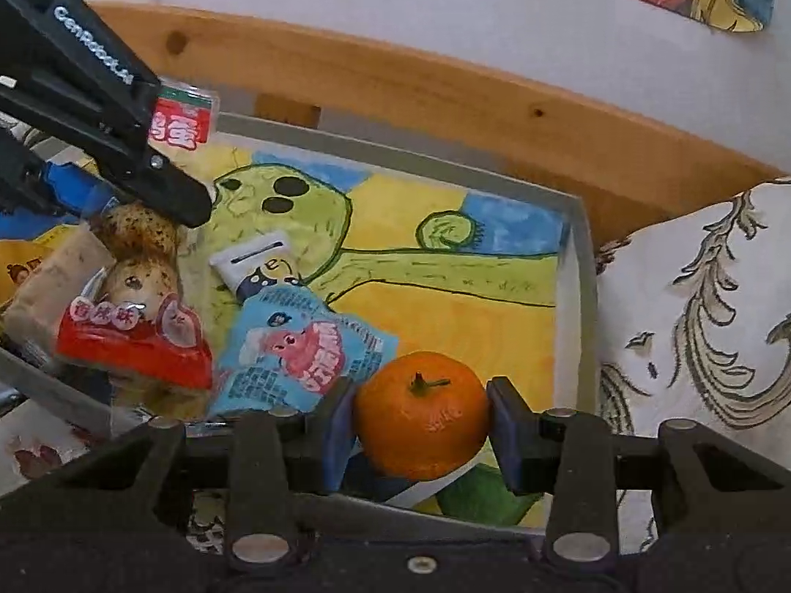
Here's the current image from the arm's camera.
Q: relative to the camera, is the small orange at (x=422, y=413) farther or closer than the blue snack packet at (x=288, y=350)?
A: closer
Q: Compared with 1 centimetre, is the small orange at (x=422, y=413) narrower?
A: no
Q: State whether the small orange at (x=422, y=413) lies to the right or left of the blue snack packet at (x=288, y=350) as seen in the image.
A: right
